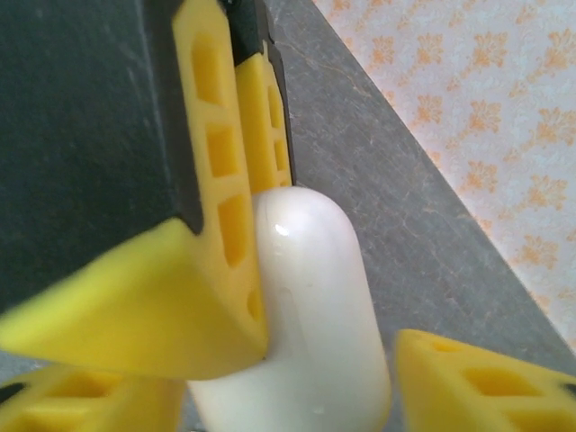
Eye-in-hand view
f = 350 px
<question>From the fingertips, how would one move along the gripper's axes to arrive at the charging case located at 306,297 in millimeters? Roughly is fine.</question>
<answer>Right by 2 millimetres, up by 29 millimetres, back by 15 millimetres</answer>
